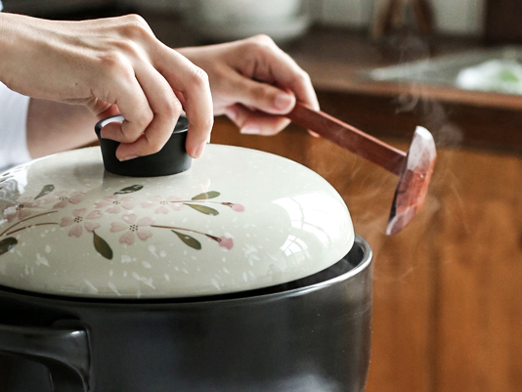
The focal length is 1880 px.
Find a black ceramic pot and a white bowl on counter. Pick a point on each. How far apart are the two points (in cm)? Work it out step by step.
Black ceramic pot: at (156, 390), depth: about 96.7 cm
White bowl on counter: at (247, 6), depth: about 266.2 cm
Gap across the image: about 51.2 cm
Depth gap = 266.2 - 96.7 = 169.5 cm
Distance = sqrt(gap across the image^2 + depth gap^2) = sqrt(51.2^2 + 169.5^2) = 177.1 cm
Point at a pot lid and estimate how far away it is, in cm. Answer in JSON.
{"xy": [152, 226], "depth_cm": 97.8}
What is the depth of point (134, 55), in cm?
102.5
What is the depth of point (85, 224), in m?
0.985
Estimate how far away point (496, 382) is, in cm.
234.9
